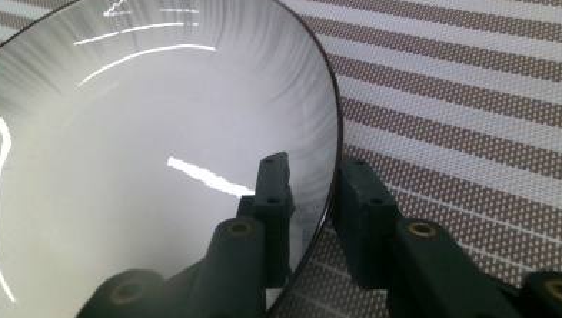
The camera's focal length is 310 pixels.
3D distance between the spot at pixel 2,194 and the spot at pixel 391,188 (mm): 176
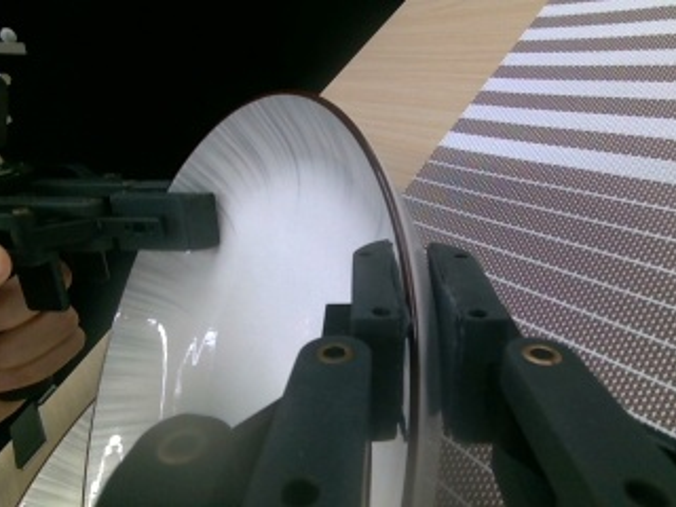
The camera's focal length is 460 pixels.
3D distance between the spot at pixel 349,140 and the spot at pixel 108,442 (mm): 162
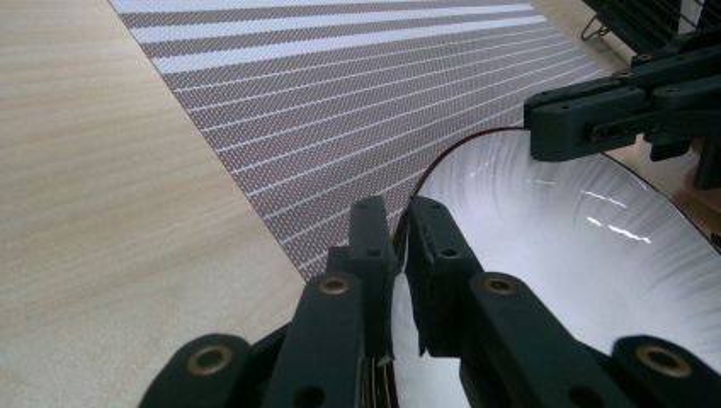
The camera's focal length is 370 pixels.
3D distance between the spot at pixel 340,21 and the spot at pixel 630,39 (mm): 388
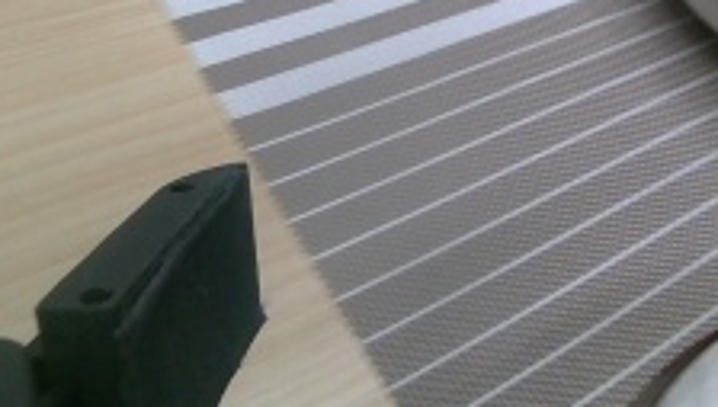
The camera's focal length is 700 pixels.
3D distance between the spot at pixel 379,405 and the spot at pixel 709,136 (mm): 137
